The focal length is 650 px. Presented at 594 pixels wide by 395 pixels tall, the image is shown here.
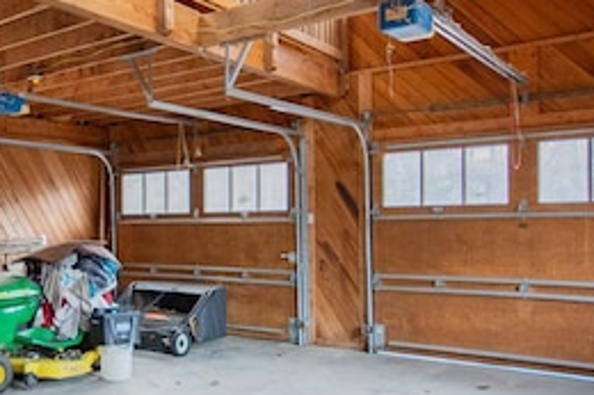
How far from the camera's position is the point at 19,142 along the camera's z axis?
7.51 metres

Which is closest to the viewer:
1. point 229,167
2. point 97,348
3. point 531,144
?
point 97,348

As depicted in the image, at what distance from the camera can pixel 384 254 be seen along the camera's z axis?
7.50 metres

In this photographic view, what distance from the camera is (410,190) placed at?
294 inches

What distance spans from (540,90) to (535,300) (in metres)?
1.97

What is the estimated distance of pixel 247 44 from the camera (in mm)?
5362

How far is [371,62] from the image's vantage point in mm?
7494

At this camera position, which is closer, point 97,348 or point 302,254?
point 97,348

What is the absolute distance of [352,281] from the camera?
7.64 meters

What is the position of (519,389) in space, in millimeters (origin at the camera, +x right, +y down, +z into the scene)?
(1796, 1634, 6025)

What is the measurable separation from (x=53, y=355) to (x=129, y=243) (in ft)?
12.5

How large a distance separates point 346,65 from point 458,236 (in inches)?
86.3

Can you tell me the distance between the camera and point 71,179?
8858 mm

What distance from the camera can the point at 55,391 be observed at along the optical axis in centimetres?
519

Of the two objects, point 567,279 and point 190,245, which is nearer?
point 567,279

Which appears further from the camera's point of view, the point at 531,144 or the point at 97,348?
the point at 531,144

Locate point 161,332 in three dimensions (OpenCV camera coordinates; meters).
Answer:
(-1.51, 1.48, 6.96)

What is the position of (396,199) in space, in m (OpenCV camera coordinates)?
(1.00, 0.04, 7.54)

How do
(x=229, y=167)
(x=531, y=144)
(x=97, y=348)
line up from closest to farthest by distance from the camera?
(x=97, y=348), (x=531, y=144), (x=229, y=167)

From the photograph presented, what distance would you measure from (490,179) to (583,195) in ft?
2.65

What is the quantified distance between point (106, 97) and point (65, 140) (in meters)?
1.87

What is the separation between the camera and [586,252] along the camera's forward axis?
21.7 ft

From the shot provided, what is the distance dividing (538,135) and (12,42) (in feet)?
16.1
